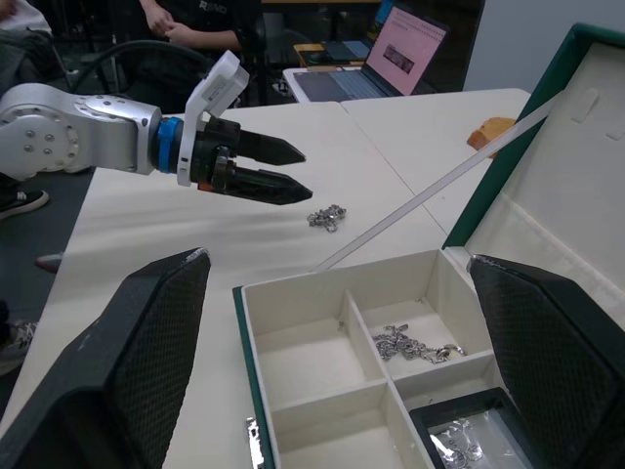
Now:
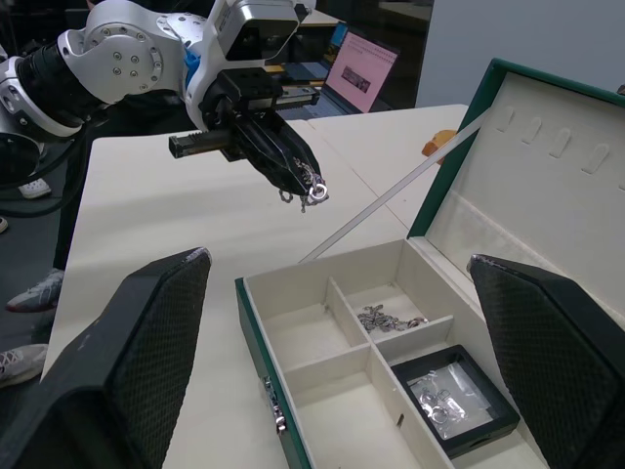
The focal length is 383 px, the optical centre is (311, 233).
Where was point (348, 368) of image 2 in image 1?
[358, 406]
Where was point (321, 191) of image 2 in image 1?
moved
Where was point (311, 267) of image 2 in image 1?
[323, 277]
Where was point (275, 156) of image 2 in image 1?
moved
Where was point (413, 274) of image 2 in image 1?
[447, 291]
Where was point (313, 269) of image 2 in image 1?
[326, 280]
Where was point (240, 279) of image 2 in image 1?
[238, 289]
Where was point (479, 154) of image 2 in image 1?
[543, 150]
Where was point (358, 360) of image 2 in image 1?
[372, 396]
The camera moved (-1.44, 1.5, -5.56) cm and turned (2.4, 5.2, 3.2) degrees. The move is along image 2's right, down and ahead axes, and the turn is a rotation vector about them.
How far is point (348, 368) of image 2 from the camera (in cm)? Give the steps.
Same point in image 1: (358, 406)
Lens distortion: small
Without the rotation = (358, 406) rotated by (-2.4, -5.2, -3.2) degrees = (334, 422)
Parallax in y = 422 - 368 = 54 px
Pixels from centre = 422 - 233 = 189 px
Depth = (focal length * move down - pixels from centre * move ahead) / parallax = (383 * 1.5 - 189 * (-5.56)) / 54 = (574.5 - (-1050.84)) / 54 = 1625.34 / 54 = 30.1 cm
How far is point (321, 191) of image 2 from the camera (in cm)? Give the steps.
Same point in image 1: it moved, so can't triangulate
Depth: about 24.1 cm
